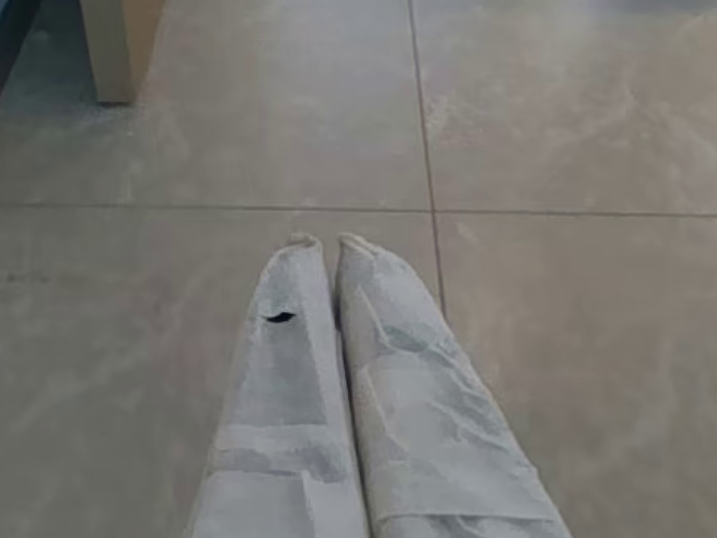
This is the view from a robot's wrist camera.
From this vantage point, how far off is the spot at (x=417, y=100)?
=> The depth is 139.7 centimetres.
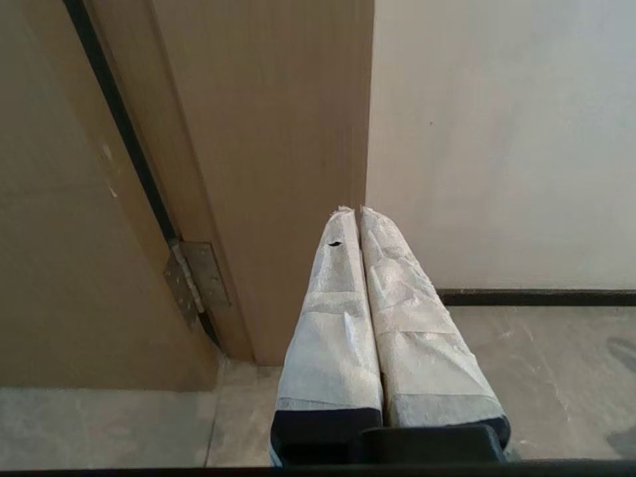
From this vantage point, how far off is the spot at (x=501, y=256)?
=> The depth is 81.7 centimetres.
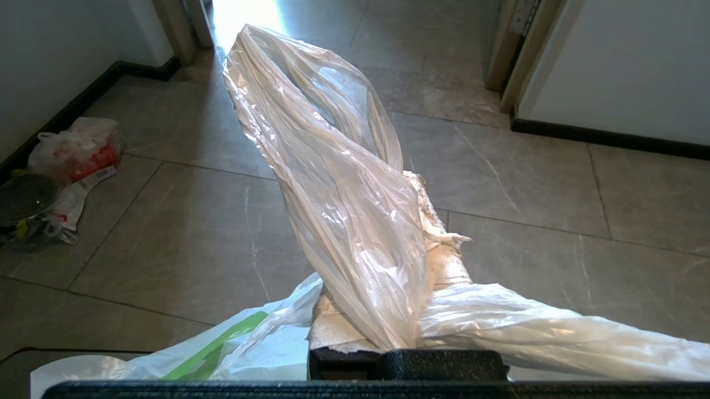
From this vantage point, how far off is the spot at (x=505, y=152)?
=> The depth is 108.0 centimetres.
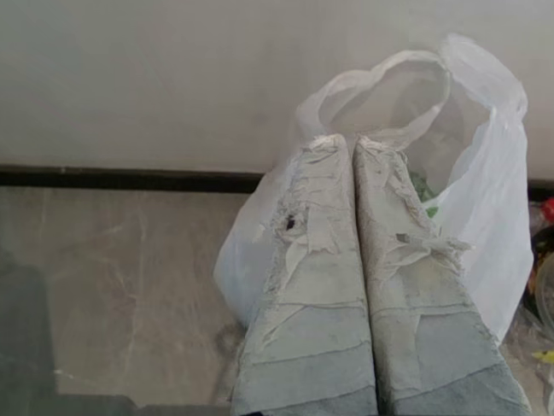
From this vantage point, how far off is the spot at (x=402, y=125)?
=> The depth is 68.3 centimetres.
